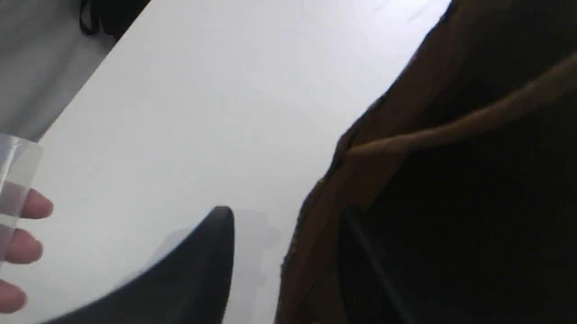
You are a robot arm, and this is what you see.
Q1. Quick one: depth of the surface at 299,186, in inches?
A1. The camera is 15.5 in from the surface at 299,186.

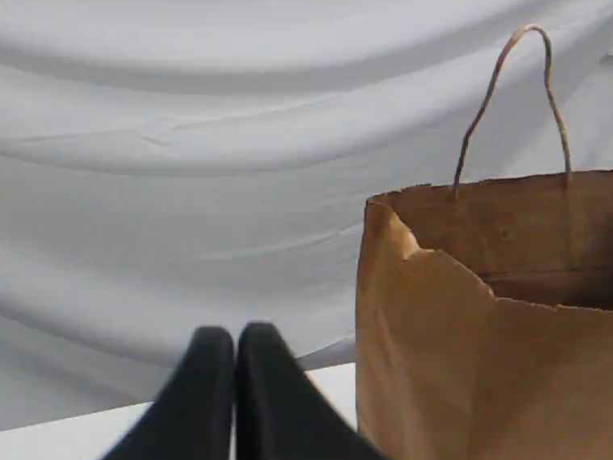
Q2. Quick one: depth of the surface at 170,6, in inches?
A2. The camera is 42.0 in from the surface at 170,6.

